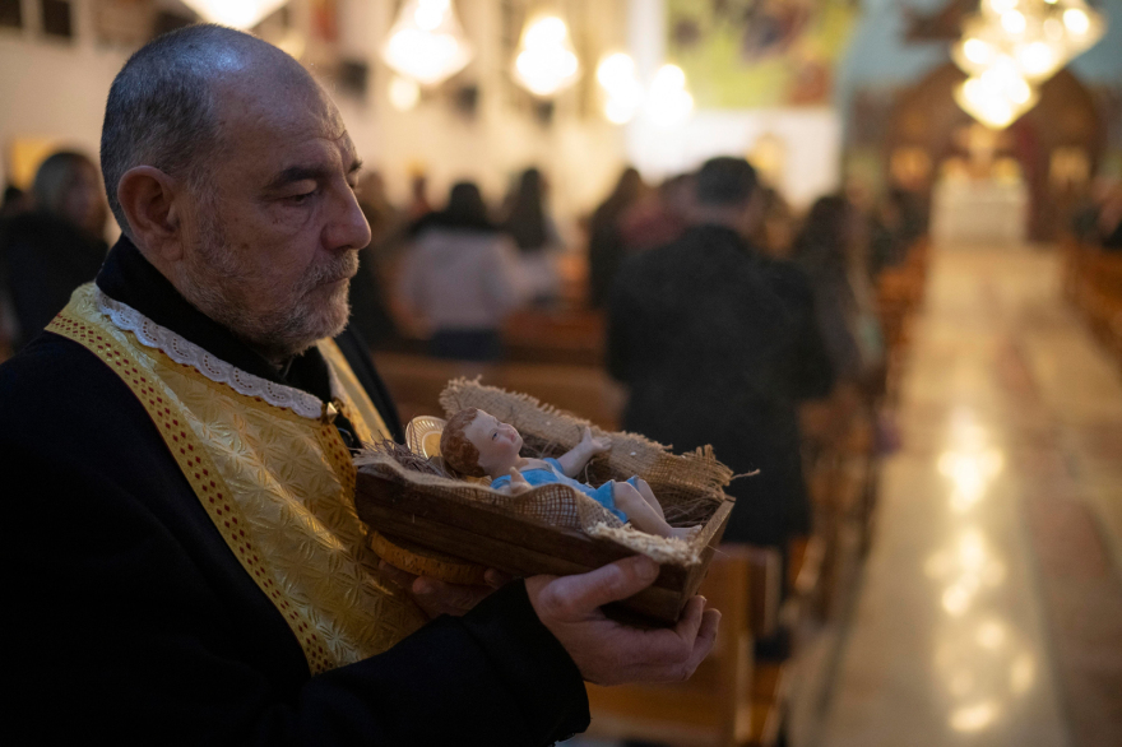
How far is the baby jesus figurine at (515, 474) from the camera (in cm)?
113.4
